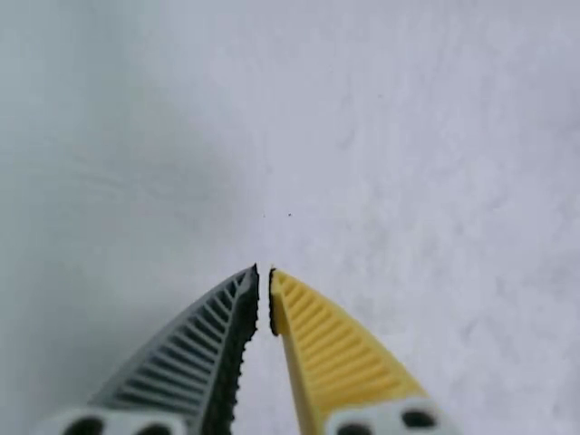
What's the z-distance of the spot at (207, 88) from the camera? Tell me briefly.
Roughly 193 mm from the viewpoint.

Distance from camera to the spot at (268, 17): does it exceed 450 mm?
no

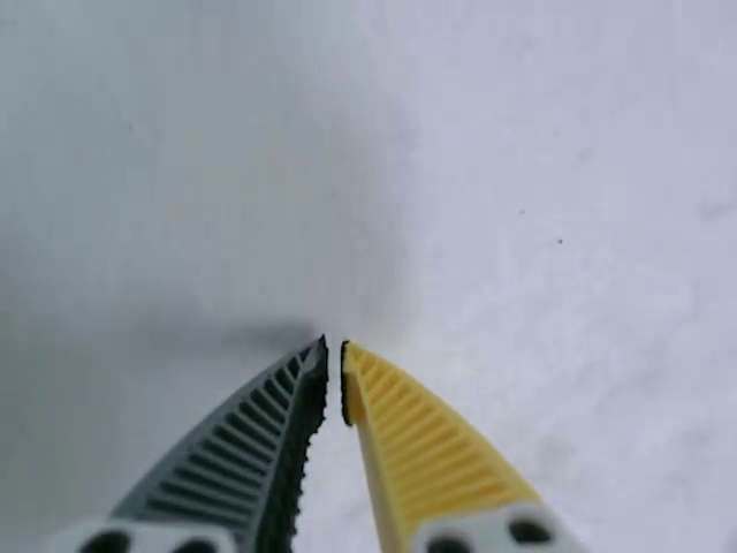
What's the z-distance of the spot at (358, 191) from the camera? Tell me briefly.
Roughly 130 mm from the viewpoint.

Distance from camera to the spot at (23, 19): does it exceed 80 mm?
yes

